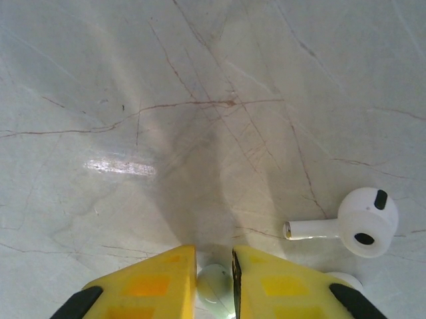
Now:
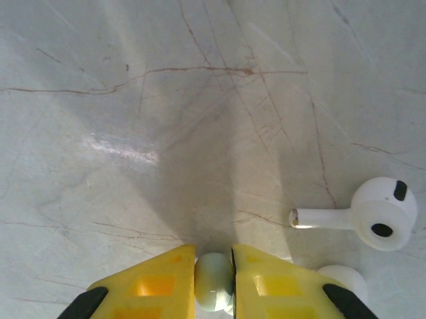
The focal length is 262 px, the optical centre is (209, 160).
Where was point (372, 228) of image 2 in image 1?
[355, 237]
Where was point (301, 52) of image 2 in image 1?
[276, 82]
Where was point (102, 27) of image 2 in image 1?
[99, 75]
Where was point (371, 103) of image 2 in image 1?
[345, 122]
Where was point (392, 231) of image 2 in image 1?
[373, 239]
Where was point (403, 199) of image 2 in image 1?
[383, 208]
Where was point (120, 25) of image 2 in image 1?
[114, 72]
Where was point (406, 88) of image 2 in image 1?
[375, 107]
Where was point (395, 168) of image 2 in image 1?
[376, 178]
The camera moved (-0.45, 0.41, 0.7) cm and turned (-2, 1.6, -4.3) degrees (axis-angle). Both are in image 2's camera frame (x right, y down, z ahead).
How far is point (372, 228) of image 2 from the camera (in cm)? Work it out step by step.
Same point in image 1: (355, 237)
Lens distortion: small
Without the rotation = (355, 237) rotated by (2, -1.6, 4.3) degrees = (338, 236)
Disparity in x = 338 - 372 = -34 px
Pixels from centre = 338 - 209 = 129 px
Depth = (focal length * move right - pixels from centre * move ahead) / disparity = (262 * (-0.45) - 129 * 0.7) / (-34) = (-117.9 - 90.3) / (-34) = -208.2 / (-34) = 6.1 cm
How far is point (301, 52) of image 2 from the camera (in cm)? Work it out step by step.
Same point in image 1: (276, 82)
Lens distortion: small
Without the rotation = (276, 82) rotated by (2, -1.6, 4.3) degrees = (275, 78)
Disparity in x = 275 - 301 = -26 px
Pixels from centre = 275 - 209 = 66 px
Depth = (focal length * move right - pixels from centre * move ahead) / disparity = (262 * (-0.45) - 66 * 0.7) / (-26) = (-117.9 - 46.2) / (-26) = -164.1 / (-26) = 6.3 cm
